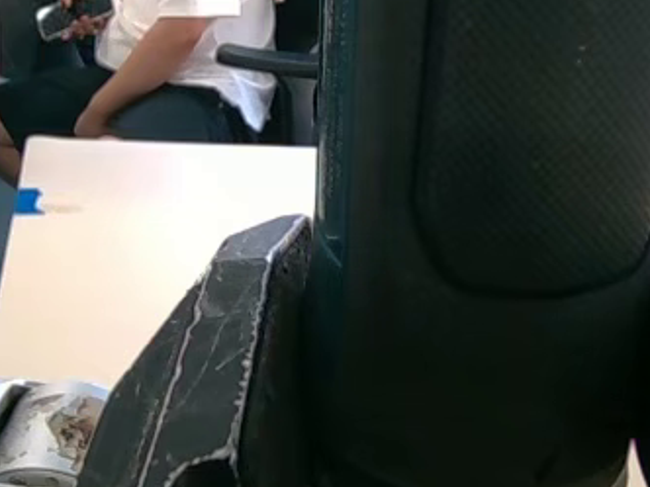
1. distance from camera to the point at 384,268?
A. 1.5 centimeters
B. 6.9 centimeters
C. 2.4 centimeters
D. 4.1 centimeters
B
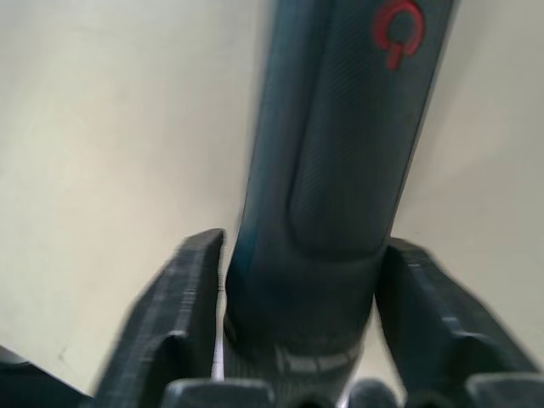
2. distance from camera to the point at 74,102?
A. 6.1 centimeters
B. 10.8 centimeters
B
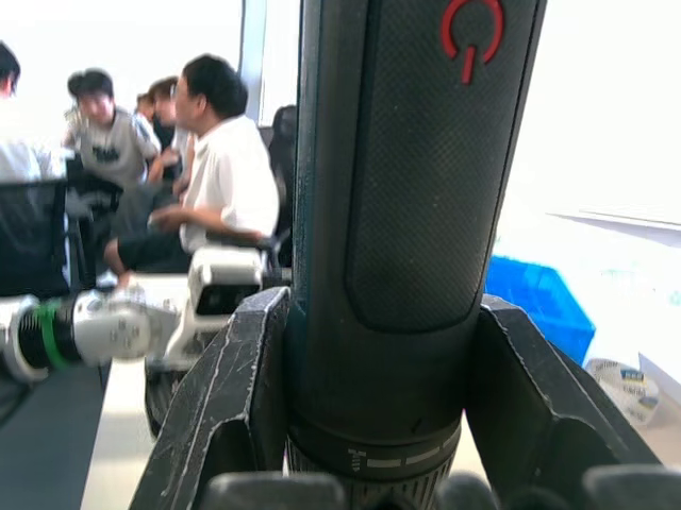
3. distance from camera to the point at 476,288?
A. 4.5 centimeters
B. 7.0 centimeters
B
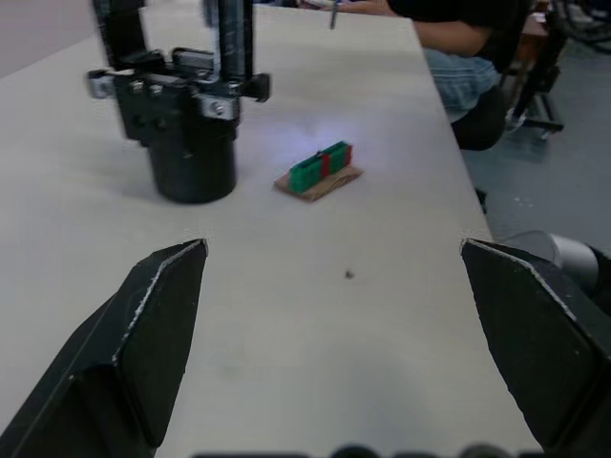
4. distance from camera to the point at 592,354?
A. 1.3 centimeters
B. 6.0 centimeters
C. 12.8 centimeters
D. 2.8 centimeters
B
